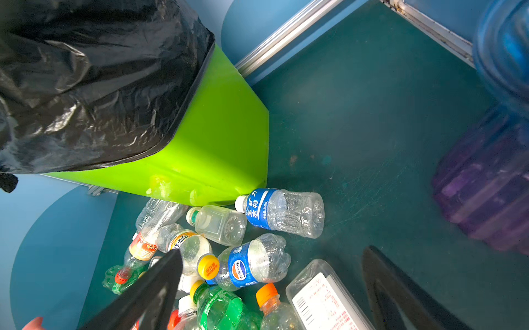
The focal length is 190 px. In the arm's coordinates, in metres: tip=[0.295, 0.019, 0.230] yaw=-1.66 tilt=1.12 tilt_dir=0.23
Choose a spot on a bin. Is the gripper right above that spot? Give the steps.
Bin: at (210, 166)
Spot straight below the gripper: (354, 268)
Error right in the image: about -0.146 m
Error up in the image: about 0.125 m
Image right, in the arm's axes = (cos(yaw), sin(yaw)) = (cos(-1.66), sin(-1.66)) = (-0.089, -0.996)
Image up, in the arm's axes = (-sin(yaw), cos(yaw)) = (0.996, -0.089)
Move = error right * image right + error up * image up = -0.146 * (-0.089, -0.996) + 0.125 * (0.996, -0.089) = (0.137, 0.134) m
Target = tip + move = (0.295, 0.019) + (0.137, 0.134) = (0.432, 0.153) m
Length of the move = sqrt(0.137^2 + 0.134^2) = 0.192 m
Lined up (within 0.02 m)? 0.192 >= 0.02, so no
